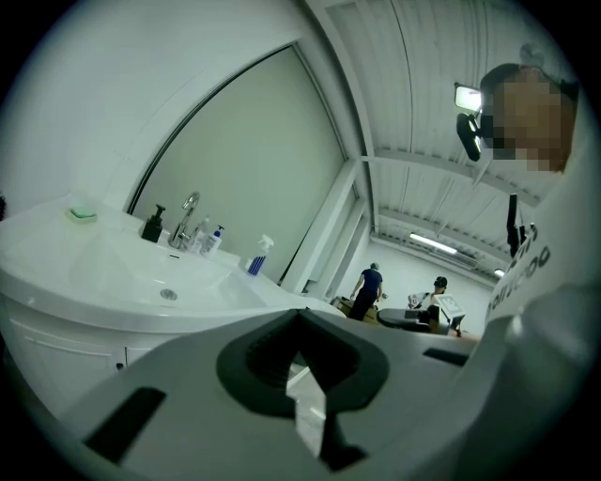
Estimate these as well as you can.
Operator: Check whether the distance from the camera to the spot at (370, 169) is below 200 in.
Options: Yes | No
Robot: Yes
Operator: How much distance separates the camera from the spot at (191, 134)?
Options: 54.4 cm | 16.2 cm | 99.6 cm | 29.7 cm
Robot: 54.4 cm
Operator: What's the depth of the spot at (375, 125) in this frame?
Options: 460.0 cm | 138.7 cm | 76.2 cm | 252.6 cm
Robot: 138.7 cm
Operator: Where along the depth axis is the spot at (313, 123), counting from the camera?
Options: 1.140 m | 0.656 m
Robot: 1.140 m
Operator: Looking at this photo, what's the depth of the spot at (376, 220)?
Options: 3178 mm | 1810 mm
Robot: 3178 mm
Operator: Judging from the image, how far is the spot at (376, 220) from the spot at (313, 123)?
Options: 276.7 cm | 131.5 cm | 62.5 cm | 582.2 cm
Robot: 276.7 cm
